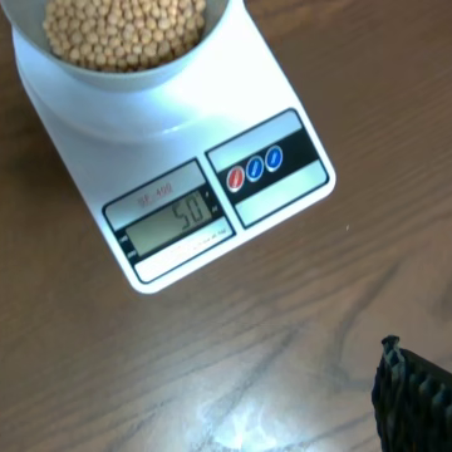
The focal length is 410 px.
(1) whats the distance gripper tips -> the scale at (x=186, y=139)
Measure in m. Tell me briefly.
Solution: About 0.183 metres.
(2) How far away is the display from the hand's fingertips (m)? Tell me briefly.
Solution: 0.164 metres, roughly.
